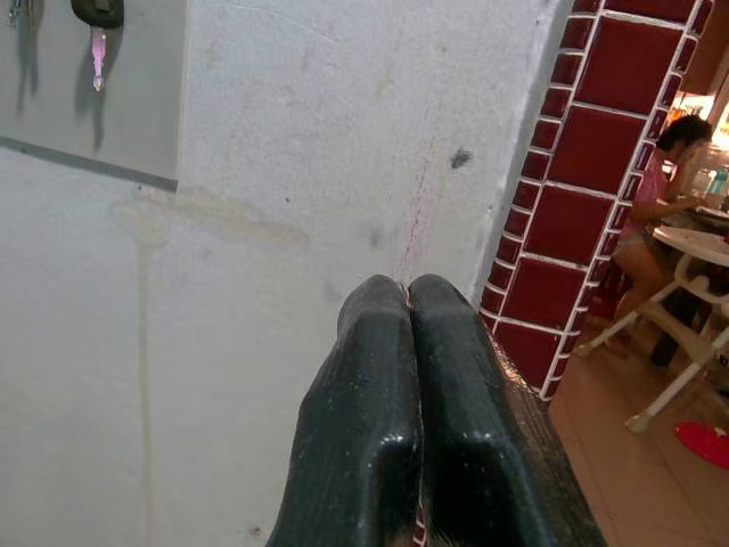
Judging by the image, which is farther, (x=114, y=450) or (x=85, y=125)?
(x=114, y=450)

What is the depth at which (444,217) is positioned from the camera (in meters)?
0.370

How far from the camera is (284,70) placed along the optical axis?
0.355 metres

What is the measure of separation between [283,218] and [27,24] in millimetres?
255

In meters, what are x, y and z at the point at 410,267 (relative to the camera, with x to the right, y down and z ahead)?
(0.040, -0.004, 0.388)

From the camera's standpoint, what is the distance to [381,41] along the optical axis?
1.104 ft

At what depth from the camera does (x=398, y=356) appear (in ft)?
0.218

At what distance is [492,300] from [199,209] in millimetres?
261

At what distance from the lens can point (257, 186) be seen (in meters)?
0.391

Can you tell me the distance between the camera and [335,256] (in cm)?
39.9

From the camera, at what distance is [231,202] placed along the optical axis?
0.400m

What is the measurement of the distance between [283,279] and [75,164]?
21.3 cm

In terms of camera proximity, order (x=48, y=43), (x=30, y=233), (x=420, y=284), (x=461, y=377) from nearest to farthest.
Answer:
(x=461, y=377) → (x=420, y=284) → (x=48, y=43) → (x=30, y=233)

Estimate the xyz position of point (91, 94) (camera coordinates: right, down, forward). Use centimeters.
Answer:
(-22.7, -14.9, 38.6)

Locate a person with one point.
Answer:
(666, 171)

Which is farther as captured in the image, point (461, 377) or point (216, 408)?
point (216, 408)

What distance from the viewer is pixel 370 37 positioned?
13.26 inches

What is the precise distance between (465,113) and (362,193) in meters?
0.099
